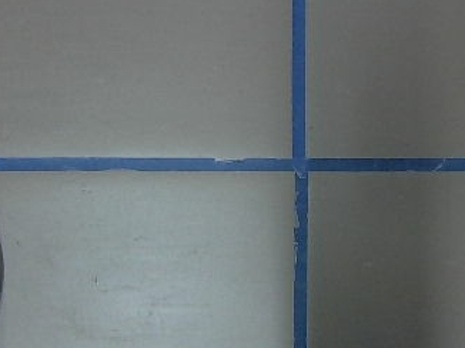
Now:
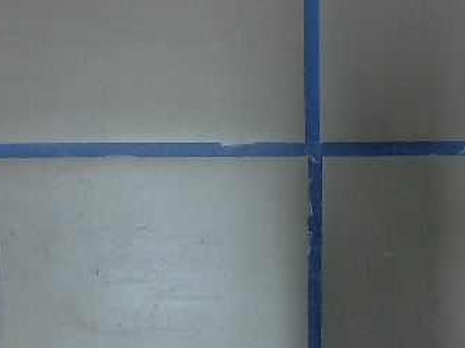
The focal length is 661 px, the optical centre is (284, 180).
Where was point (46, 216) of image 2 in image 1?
[49, 226]
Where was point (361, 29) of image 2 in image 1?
[344, 55]
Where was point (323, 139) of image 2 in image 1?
[309, 155]
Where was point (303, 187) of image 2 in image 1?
[290, 200]
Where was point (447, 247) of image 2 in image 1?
[424, 257]
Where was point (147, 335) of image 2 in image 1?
[142, 341]
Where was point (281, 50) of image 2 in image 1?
[271, 74]
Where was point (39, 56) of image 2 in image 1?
[47, 77]
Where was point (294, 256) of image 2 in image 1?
[282, 265]
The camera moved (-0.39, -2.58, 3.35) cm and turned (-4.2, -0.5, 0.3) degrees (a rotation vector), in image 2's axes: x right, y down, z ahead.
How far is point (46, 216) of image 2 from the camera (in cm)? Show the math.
Same point in image 1: (49, 226)
Lens distortion: small
With the camera's turn undone = (49, 226) rotated by (4.2, 0.5, -0.3) degrees = (56, 179)
Shift in y = 179 - 216 = -37 px
Pixels from centre = 179 - 180 = -1 px
Depth = (focal length * move down - pixels from centre * move ahead) / shift = (661 * (-2.58) - (-1) * 3.35) / (-37) = (-1705.38 - (-3.35)) / (-37) = -1702.03 / (-37) = 46.0 cm
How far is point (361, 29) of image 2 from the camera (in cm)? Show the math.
Same point in image 1: (344, 55)
Lens distortion: small
With the camera's turn undone = (344, 55) rotated by (4.2, 0.5, -0.3) degrees = (350, 4)
Shift in y = 4 - 29 = -25 px
Pixels from centre = 4 - 180 = -176 px
Depth = (focal length * move down - pixels from centre * move ahead) / shift = (661 * (-2.58) - (-176) * 3.35) / (-25) = (-1705.38 - (-589.6)) / (-25) = -1115.78 / (-25) = 44.6 cm
